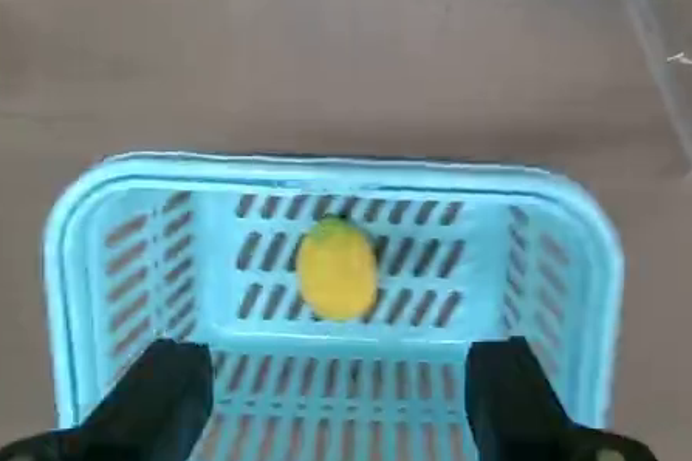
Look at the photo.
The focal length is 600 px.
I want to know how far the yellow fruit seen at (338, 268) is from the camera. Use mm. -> The yellow fruit seen at (338, 268) sits about 464 mm away.
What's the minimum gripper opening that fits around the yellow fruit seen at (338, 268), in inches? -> I'd estimate 2.5 in.
